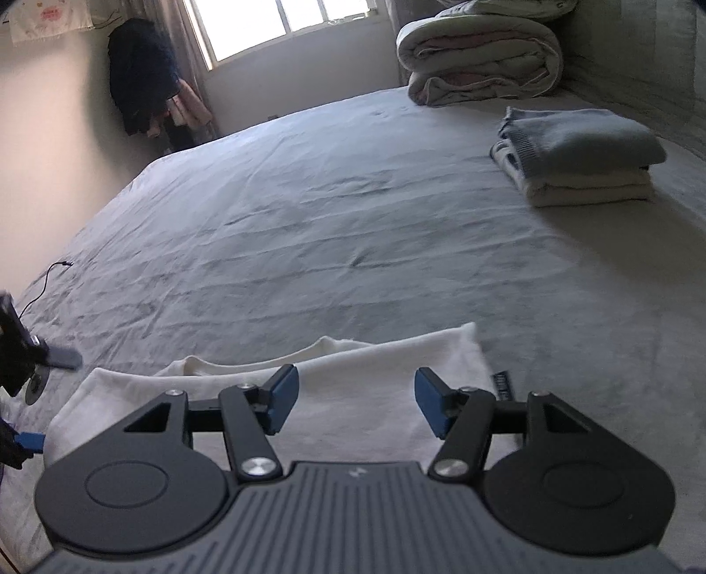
farther object (the spot at pixel (x=185, y=225) | the spot at pixel (x=249, y=83)):
The spot at pixel (x=249, y=83)
the spot at pixel (x=100, y=319) / the spot at pixel (x=185, y=225) distance:
9.4 inches
the spot at pixel (x=100, y=319) depth from viewpoint:
15.1 inches
closer to camera (the spot at pixel (x=158, y=263) vs the spot at pixel (x=298, y=254)):
The spot at pixel (x=298, y=254)
the spot at pixel (x=480, y=269) camera range:
10.4 inches
